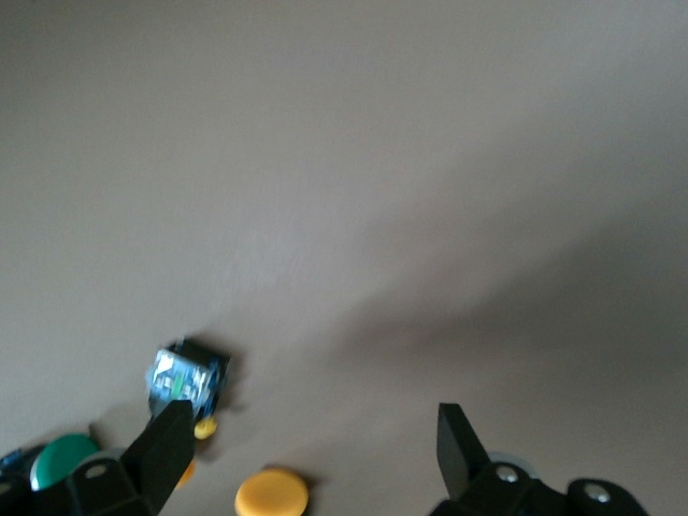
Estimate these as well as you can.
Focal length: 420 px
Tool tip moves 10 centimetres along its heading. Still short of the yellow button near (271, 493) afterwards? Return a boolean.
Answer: False
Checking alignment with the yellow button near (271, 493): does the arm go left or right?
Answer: Left.
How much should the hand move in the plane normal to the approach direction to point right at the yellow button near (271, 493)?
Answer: Left by 3.0 centimetres / down by 7.7 centimetres.
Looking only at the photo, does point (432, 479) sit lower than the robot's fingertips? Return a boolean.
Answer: True.
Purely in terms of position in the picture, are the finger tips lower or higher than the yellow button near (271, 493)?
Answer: Higher.
